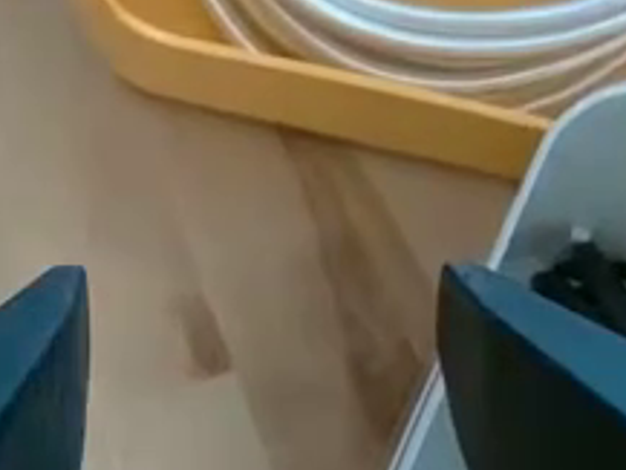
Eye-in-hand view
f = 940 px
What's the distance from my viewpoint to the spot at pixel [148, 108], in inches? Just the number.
10.0
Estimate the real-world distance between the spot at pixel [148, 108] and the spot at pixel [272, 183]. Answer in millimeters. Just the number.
40
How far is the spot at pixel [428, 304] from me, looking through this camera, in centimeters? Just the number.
24.8
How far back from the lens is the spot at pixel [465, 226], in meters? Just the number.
0.255
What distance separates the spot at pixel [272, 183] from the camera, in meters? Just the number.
0.253
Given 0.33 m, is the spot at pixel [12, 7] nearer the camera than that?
Yes.
